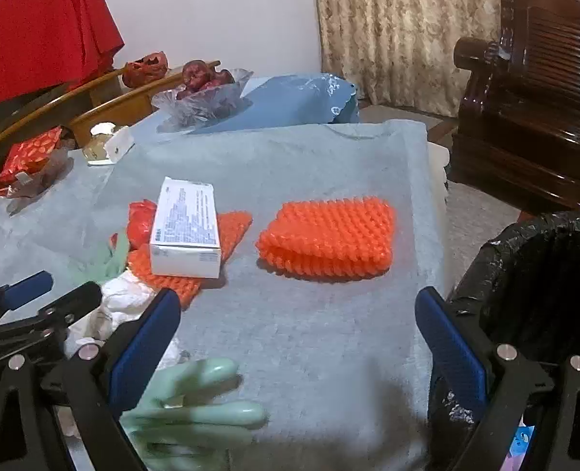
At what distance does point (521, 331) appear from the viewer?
24.3cm

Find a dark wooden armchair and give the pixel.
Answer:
(548, 97)

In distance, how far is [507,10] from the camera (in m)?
0.853

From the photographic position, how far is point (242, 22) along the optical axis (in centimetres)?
163.1

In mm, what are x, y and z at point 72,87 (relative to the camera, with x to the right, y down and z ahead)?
(-967, -618, 905)

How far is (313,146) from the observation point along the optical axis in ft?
1.346

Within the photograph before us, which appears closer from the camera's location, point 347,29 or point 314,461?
point 314,461

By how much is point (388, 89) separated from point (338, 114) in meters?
1.407

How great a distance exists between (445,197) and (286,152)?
0.236m

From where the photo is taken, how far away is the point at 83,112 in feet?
3.560

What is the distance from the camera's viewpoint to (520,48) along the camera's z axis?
0.923m

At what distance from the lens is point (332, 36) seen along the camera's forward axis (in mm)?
2008

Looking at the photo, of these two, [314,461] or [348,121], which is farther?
[348,121]

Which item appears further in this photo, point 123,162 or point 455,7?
point 455,7

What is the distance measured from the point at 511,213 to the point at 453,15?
1.345 meters

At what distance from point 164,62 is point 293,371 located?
4.959ft

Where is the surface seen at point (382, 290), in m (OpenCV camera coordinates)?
(0.067, 0.041, 0.208)

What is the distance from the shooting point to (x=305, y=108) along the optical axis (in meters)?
0.668
